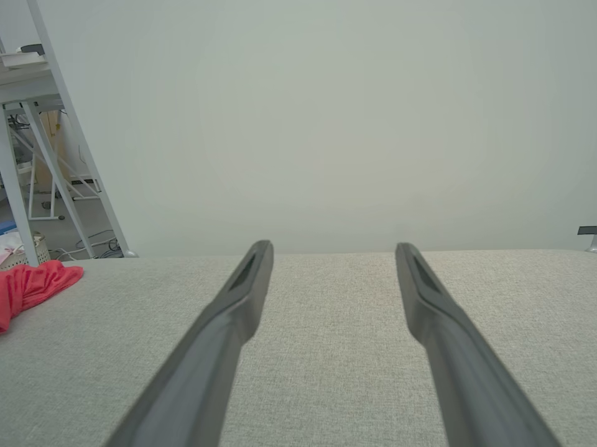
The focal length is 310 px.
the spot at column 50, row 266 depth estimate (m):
0.508
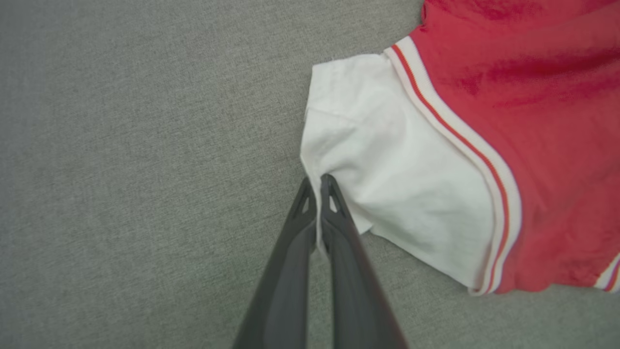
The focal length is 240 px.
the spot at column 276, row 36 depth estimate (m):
0.161
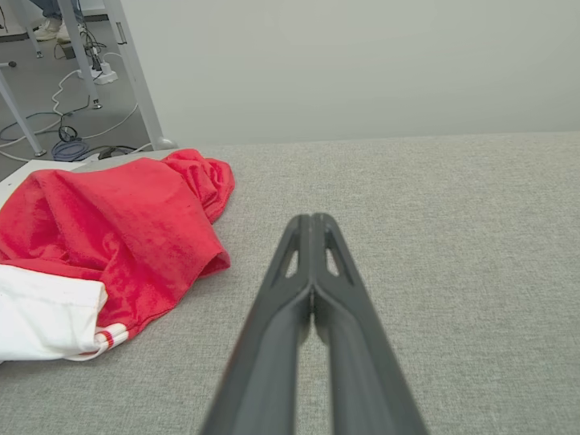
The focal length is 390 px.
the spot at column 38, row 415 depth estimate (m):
0.236
